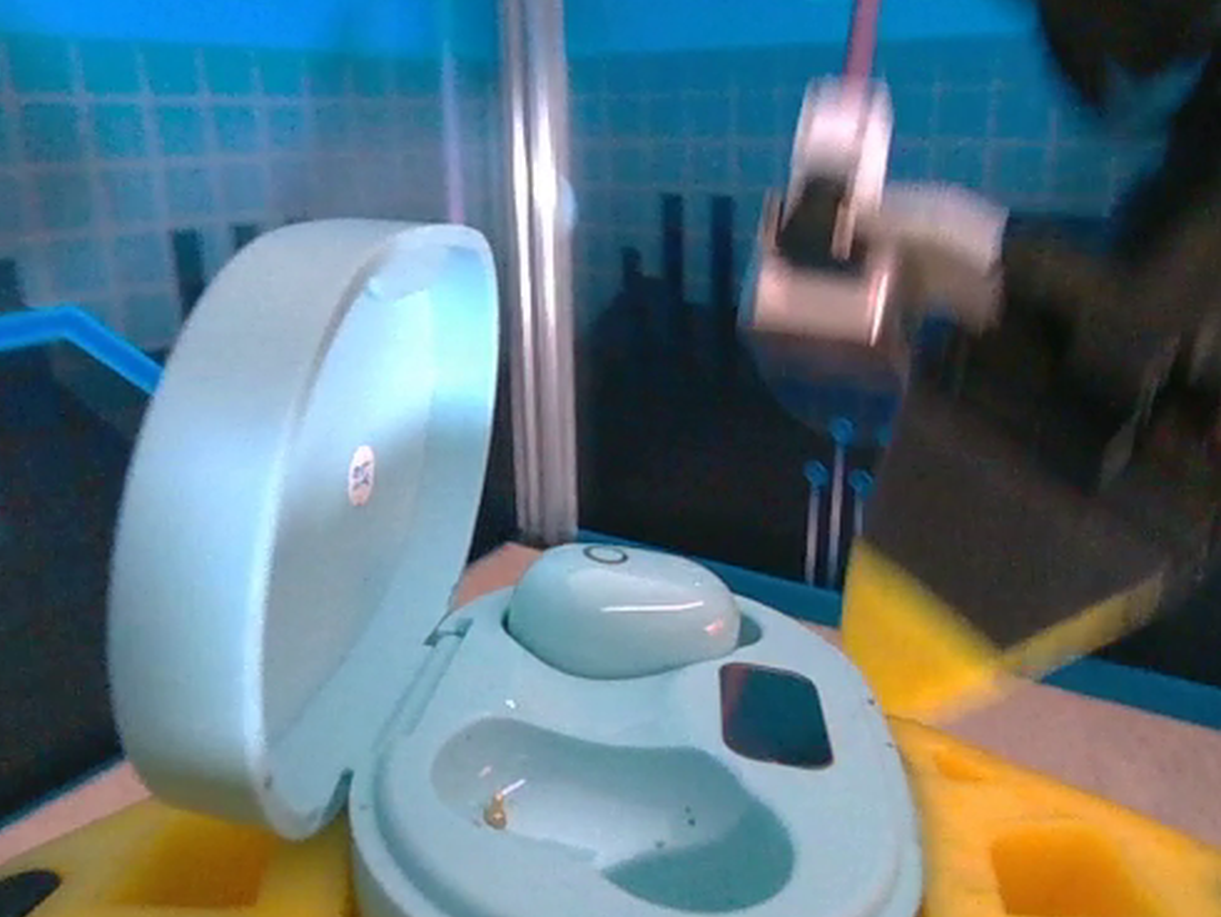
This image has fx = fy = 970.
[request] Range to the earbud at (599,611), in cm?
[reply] 8.2 cm
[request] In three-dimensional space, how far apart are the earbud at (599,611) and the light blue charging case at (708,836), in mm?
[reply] 22 mm
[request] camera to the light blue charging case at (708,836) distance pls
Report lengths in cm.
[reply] 6.4 cm
